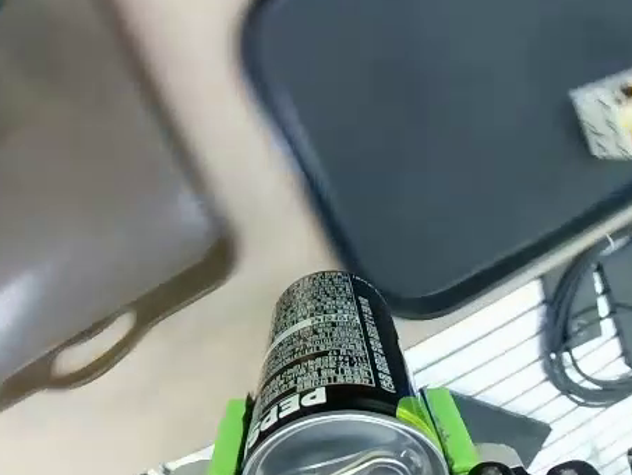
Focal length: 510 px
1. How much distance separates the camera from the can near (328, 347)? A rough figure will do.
about 14cm
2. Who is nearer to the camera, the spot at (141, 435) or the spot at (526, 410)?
the spot at (141, 435)
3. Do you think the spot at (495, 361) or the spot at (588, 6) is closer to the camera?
the spot at (588, 6)
